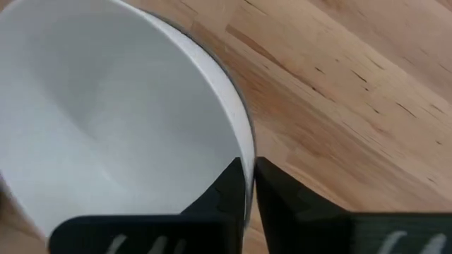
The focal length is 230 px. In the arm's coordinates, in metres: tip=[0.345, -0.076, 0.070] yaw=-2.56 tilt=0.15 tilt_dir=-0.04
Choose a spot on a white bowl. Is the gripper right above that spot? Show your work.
White bowl: pixel (126, 129)
Spot straight below the gripper: (255, 123)
Error right in the image ≈ -0.079 m
Error up in the image ≈ 0.008 m (as if seen from straight overhead; perspective puts the point's pixel below the landing spot)
Image right, in the arm's axes = (cos(yaw), sin(yaw)) = (cos(-2.56), sin(-2.56)) = (-0.836, -0.549)
Image up, in the arm's axes = (-sin(yaw), cos(yaw)) = (0.549, -0.836)
Move = error right × image right + error up × image up = -0.079 × (-0.836, -0.549) + 0.008 × (0.549, -0.836) = (0.070, 0.037) m
Target = tip + move = (0.345, -0.076) + (0.070, 0.037) = (0.415, -0.039) m
Length of the move = √(0.070² + 0.037²) = 0.079 m
Lined up (within 0.02 m)? 0.079 ≥ 0.02, so no
